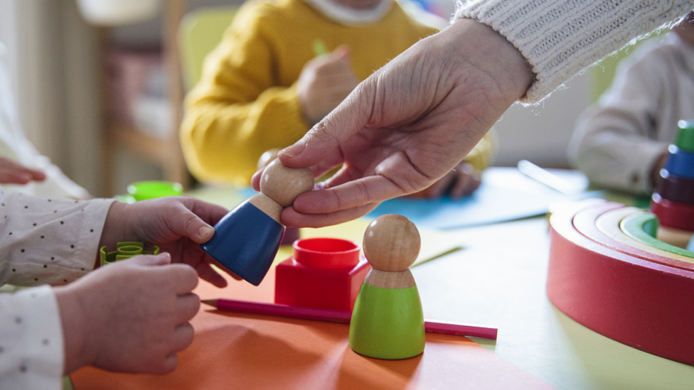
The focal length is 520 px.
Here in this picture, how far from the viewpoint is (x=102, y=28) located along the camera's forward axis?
2117 mm

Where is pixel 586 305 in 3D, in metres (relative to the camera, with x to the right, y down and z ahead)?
(0.23, 0.11, 0.50)

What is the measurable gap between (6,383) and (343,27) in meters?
1.16

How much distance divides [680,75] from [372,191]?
1.13 meters

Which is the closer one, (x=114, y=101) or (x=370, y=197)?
(x=370, y=197)

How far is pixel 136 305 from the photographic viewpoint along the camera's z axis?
1.22 feet

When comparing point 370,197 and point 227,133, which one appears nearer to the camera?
point 370,197

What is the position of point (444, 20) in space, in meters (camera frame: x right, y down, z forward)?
(0.42, -0.76, 2.26)

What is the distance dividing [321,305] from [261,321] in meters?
0.06

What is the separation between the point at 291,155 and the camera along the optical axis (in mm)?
472

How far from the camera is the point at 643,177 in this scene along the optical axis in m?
1.06

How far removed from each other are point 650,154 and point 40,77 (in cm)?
200

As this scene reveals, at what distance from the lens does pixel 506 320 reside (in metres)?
0.51

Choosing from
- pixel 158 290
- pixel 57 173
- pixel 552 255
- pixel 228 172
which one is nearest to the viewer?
pixel 158 290

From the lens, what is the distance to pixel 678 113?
1.29 metres

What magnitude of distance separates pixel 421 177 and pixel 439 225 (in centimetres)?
29

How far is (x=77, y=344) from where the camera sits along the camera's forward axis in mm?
349

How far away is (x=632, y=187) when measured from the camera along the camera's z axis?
109cm

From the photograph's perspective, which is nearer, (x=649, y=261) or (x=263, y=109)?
(x=649, y=261)

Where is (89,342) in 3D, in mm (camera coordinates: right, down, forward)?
(-175, 101, 355)

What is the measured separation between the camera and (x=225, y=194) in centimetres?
102

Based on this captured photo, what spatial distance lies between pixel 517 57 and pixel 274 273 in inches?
13.5

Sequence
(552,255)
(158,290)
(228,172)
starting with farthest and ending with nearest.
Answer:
(228,172) → (552,255) → (158,290)
